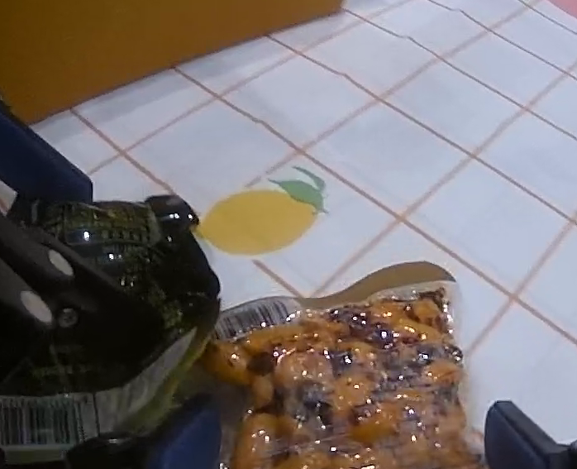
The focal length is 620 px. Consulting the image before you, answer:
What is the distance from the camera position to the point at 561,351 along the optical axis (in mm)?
183

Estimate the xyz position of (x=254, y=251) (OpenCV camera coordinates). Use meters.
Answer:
(-0.011, 0.005, 0.206)

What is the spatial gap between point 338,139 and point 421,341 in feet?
0.374

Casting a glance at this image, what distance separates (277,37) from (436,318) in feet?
0.593

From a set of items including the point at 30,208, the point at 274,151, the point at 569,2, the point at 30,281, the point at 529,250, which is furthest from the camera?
the point at 569,2

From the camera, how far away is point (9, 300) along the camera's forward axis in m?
0.093

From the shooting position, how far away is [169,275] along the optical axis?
6.45 inches

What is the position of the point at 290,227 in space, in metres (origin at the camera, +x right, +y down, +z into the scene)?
(0.001, -0.003, 0.213)

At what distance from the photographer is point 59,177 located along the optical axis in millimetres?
188

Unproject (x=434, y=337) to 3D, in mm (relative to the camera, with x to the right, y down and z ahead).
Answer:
(37, 26, 153)

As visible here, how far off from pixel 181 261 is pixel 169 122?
0.096 metres

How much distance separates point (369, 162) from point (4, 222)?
0.153 metres

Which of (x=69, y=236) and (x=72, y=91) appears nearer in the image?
(x=69, y=236)

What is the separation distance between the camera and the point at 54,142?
9.35 inches

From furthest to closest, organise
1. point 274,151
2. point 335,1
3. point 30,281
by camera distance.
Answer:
1. point 335,1
2. point 274,151
3. point 30,281

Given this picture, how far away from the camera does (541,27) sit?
1.044 feet

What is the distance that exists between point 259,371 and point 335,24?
0.209m

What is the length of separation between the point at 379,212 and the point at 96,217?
9.8 cm

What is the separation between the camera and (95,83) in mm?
250

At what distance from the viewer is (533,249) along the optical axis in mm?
210

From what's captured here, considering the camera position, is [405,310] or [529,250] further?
[529,250]

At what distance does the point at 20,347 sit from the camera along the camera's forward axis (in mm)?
98

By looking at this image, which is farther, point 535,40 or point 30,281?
point 535,40
